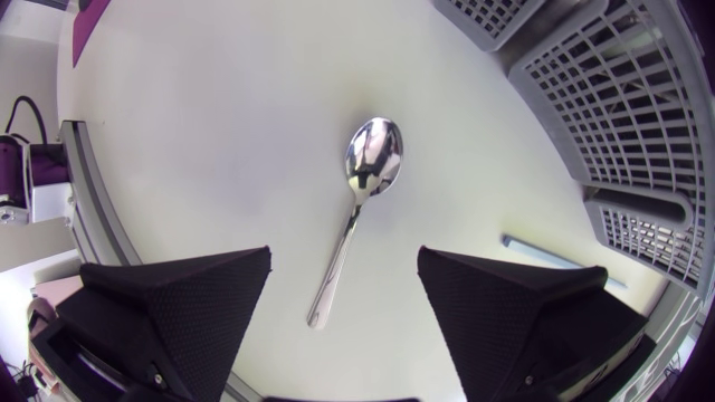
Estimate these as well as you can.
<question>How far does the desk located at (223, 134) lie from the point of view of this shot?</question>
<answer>approx. 15.0cm</answer>
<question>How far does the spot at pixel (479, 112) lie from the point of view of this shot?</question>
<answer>approx. 12.5cm</answer>
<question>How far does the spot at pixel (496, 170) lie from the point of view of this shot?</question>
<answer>approx. 12.7cm</answer>
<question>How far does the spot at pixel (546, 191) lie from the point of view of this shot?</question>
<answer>approx. 12.2cm</answer>
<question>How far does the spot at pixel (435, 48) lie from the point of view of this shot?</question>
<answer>approx. 12.5cm</answer>
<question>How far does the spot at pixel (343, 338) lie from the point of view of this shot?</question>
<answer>approx. 15.1cm</answer>
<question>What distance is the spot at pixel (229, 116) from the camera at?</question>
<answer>approx. 14.8cm</answer>
